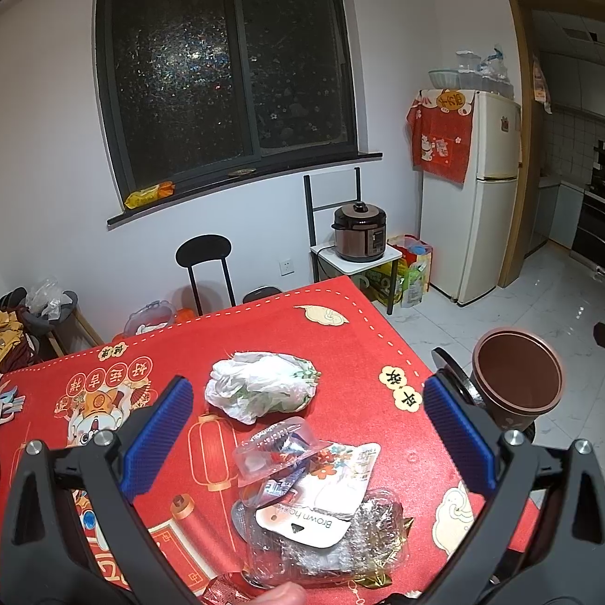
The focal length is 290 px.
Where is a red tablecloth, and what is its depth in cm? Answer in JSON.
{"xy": [355, 354], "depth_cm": 57.6}
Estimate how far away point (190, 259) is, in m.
1.13
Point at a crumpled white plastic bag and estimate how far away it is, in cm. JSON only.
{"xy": [262, 389], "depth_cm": 40.6}
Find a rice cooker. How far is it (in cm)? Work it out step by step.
Position in the image: (360, 233)
Edge pixels: (334, 231), (385, 232)
Size in the image = √((385 − 334)² + (232 − 231)²) = 51 px
Physical size ≈ 26.2 cm
Distance = focal length × physical size ÷ size in the image = 290 × 26.2 ÷ 51 = 149.0 cm
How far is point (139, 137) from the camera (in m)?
1.05
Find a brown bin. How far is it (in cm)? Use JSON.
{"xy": [516, 377], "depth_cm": 62.2}
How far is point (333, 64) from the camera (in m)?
1.30
